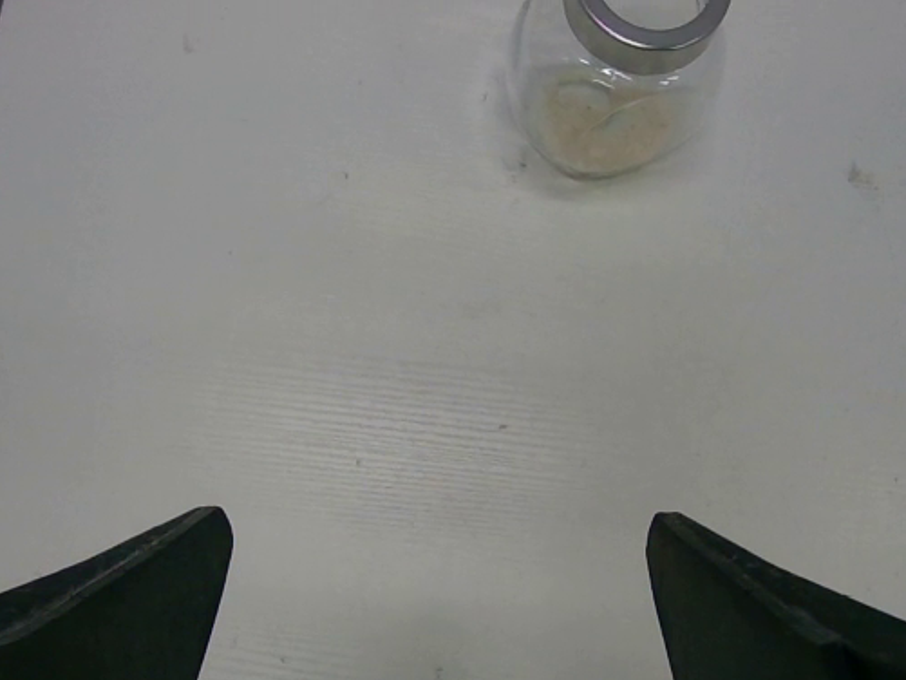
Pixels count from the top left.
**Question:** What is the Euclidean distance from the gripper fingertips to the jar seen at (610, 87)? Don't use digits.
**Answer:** Twenty-four centimetres.

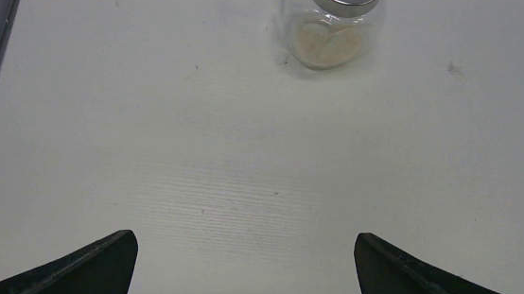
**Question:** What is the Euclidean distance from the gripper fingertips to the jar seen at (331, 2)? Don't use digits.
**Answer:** Twenty-four centimetres.

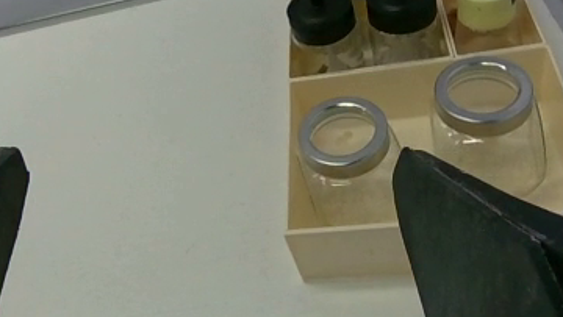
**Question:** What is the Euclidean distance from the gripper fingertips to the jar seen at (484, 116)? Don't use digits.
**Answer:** Thirty-five centimetres.

